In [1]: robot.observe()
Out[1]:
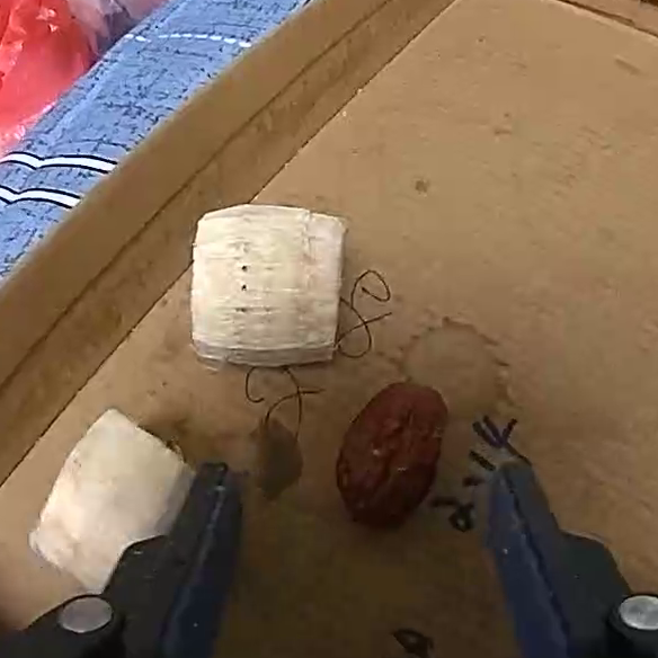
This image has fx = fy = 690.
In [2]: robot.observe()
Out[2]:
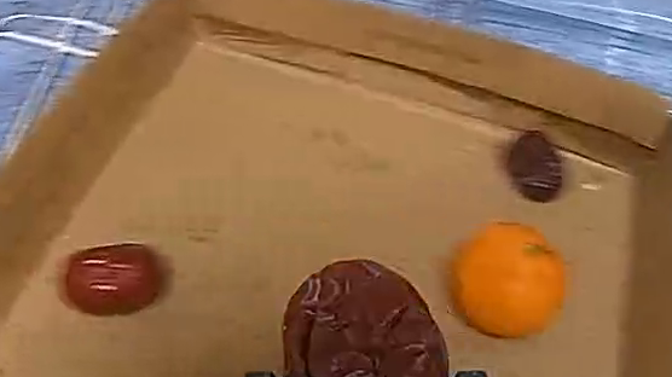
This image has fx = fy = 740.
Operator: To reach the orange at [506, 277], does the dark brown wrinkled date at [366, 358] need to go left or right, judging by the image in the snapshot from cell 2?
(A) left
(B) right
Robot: B
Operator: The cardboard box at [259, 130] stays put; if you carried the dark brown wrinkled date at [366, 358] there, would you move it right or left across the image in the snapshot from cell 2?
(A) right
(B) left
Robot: B
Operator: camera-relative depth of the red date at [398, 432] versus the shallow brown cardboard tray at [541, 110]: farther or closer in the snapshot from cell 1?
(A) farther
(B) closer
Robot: B
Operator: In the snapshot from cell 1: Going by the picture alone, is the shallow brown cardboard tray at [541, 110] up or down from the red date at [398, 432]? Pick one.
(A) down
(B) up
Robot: B
